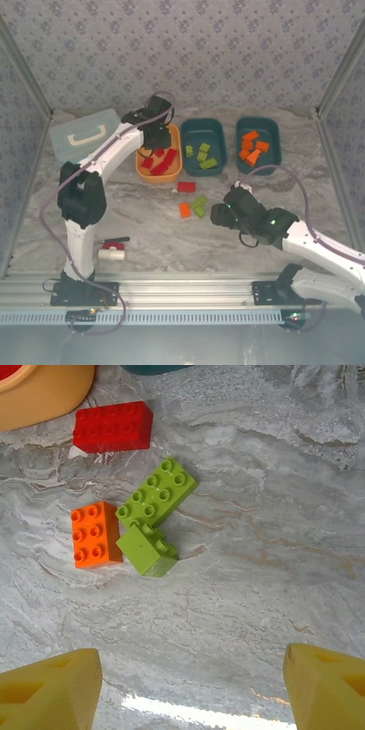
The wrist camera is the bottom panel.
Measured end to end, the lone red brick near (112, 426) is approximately 3 inches.
